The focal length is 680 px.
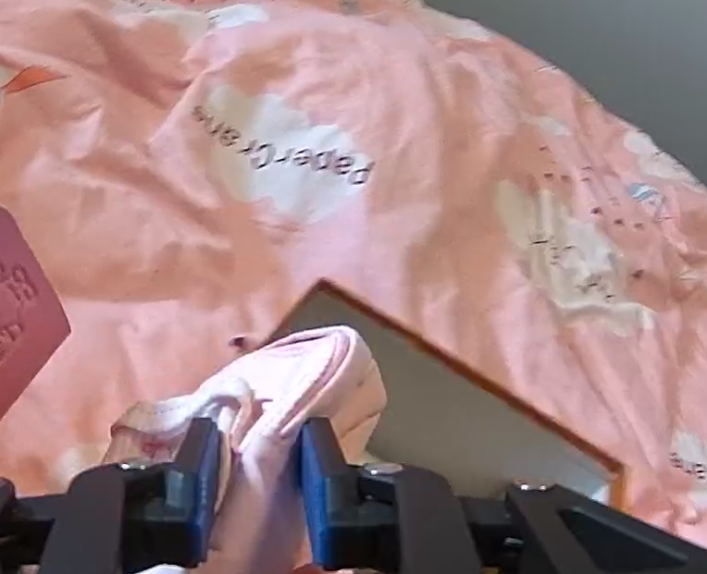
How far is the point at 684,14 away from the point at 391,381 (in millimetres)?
1882

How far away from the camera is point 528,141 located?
2.637 ft

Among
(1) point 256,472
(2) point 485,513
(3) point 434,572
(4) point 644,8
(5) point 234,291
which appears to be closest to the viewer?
(3) point 434,572

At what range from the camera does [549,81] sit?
45.37 inches

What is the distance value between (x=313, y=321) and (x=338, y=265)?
15.9 cm

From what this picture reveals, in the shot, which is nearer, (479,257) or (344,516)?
(344,516)

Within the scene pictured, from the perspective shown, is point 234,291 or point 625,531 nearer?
point 625,531

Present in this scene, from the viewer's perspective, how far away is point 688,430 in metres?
0.63

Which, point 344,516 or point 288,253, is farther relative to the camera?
point 288,253

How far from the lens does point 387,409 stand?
16.19 inches

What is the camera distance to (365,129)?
61.4 centimetres

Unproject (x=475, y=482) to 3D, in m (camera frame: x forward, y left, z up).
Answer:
(0.417, -0.078, -0.121)

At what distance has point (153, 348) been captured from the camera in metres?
0.41

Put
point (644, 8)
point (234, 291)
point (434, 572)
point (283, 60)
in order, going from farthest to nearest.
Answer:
point (644, 8) > point (283, 60) > point (234, 291) > point (434, 572)

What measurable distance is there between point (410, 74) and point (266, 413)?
0.60 meters

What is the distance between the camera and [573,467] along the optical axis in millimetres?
391

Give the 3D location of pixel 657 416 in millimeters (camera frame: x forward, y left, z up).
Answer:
(614, -294, -124)

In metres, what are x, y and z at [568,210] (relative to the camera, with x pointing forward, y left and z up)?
(0.763, -0.247, 0.085)

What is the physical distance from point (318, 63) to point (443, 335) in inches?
11.80

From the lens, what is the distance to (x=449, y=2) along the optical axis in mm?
1961

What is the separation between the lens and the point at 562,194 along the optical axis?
772 mm

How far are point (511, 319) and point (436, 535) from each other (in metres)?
0.53

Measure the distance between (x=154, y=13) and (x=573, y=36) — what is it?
1.60 metres
